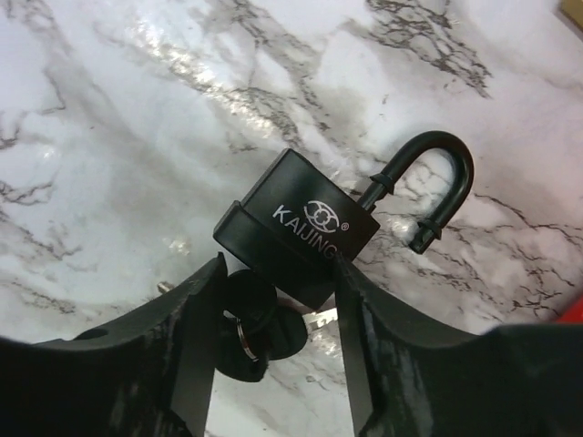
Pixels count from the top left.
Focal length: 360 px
Looking through the camera, the black padlock at (296, 223) is about 143 millimetres away.
From the lens, the open shackle at (465, 173) is about 164 millimetres away.
Going straight from the open shackle at (465, 173) to the black padlock at (296, 223) covers 84 millimetres.
The camera depth at the point at (113, 217) is 166 millimetres.
The Euclidean distance from the point at (349, 339) to the point at (321, 401) measures 95 millimetres.
The depth of the point at (496, 256) is 178 millimetres.
